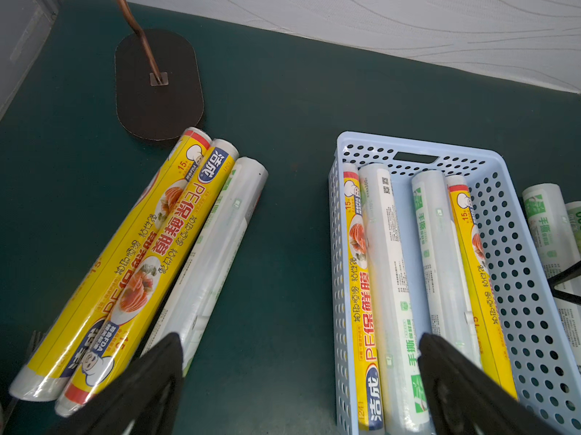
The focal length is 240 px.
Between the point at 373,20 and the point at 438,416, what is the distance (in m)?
0.585

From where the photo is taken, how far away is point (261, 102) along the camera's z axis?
42.4 cm

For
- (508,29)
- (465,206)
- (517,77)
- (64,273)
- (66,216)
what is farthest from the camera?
(517,77)

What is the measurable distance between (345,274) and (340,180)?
0.348 ft

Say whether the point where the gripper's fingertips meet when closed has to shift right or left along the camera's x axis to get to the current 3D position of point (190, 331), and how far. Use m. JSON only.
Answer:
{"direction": "left", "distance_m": 0.107}

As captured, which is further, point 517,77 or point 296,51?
point 517,77

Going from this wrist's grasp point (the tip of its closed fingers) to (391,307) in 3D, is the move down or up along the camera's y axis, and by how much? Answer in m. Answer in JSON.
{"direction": "down", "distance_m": 0.050}

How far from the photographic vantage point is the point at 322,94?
45.0 centimetres

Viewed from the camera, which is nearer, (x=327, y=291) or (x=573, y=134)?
(x=327, y=291)

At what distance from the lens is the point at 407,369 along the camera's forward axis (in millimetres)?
258

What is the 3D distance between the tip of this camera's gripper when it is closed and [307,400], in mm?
240

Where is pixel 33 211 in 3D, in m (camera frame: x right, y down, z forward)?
(-0.316, -0.007, 0.321)

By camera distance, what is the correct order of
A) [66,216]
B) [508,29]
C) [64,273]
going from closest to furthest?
[64,273]
[66,216]
[508,29]

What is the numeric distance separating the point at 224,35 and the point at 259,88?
138mm

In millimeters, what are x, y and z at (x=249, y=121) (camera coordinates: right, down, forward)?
(-67, -150, 407)

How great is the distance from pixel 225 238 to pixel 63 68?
0.386 meters

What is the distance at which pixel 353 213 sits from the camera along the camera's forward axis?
0.326 meters

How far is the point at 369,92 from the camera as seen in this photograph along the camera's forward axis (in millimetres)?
467

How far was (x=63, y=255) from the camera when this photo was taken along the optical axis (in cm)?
30.7

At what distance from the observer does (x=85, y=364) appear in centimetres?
24.3

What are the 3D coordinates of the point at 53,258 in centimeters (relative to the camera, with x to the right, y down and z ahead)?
(-27.6, 4.5, 30.5)

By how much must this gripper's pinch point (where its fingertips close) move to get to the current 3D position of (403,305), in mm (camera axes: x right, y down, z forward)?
(127, 49, 185)

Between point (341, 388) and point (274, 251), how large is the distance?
168 millimetres

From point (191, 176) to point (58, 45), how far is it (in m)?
0.338

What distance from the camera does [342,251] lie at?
265 millimetres

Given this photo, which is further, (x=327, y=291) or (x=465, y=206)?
(x=465, y=206)

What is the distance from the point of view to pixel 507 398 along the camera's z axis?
0.207 ft
